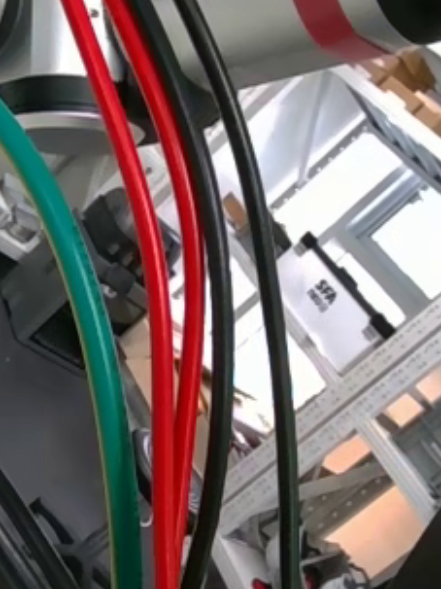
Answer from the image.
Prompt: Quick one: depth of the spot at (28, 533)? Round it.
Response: 4 inches

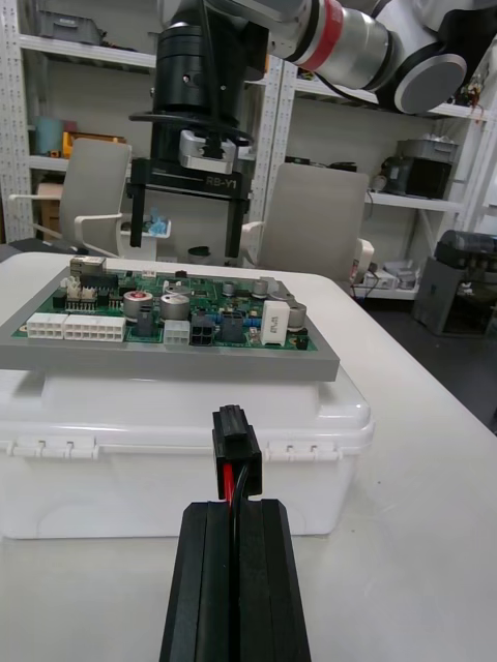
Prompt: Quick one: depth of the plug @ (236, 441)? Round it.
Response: 5 inches

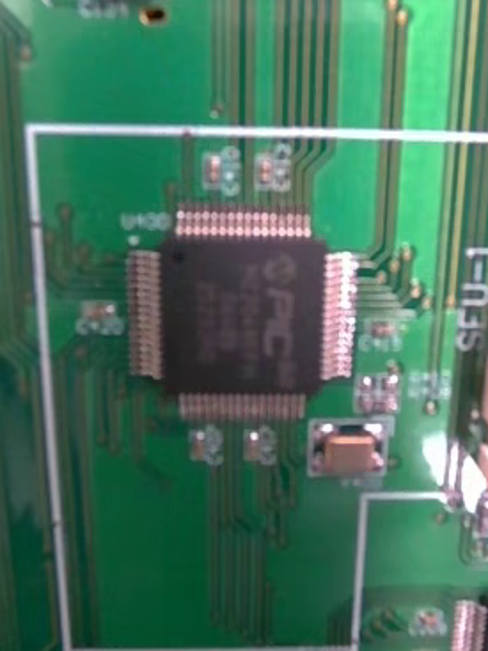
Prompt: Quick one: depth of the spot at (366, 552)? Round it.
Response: 2 inches

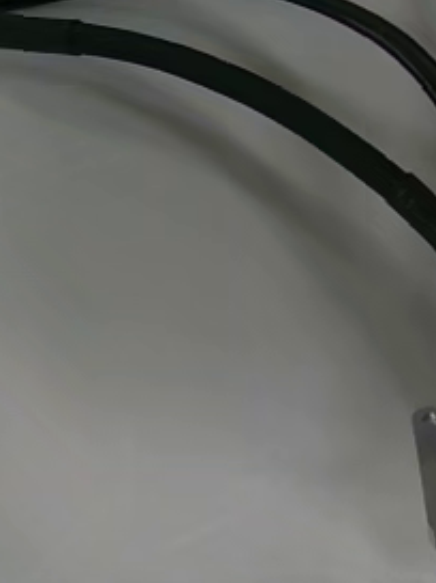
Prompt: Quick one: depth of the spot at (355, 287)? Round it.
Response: 6 inches

